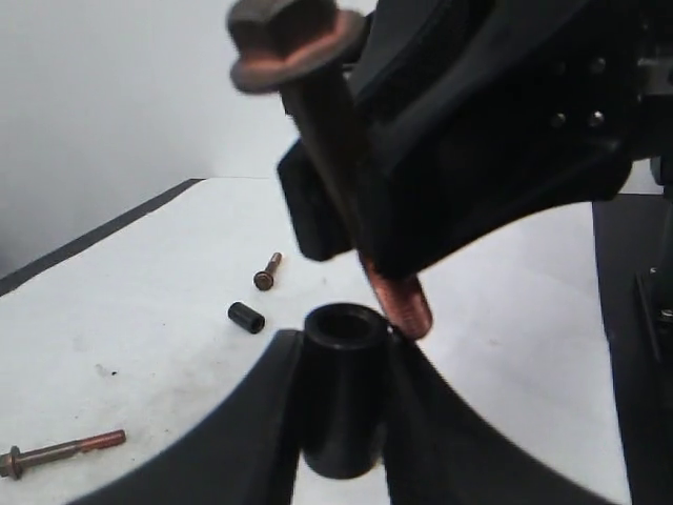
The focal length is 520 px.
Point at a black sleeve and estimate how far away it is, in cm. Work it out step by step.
Position in the image: (342, 368)
Edge pixels: (333, 479), (347, 303)
Size in the image = sqrt((347 - 333)^2 + (479 - 303)^2) = 177 px
True size: about 3.7 cm
Depth = focal length * true size / size in the image = 520 * 3.7 / 177 = 10.9 cm
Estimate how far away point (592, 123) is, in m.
0.108
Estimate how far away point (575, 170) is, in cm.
10.7
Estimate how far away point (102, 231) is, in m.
0.709
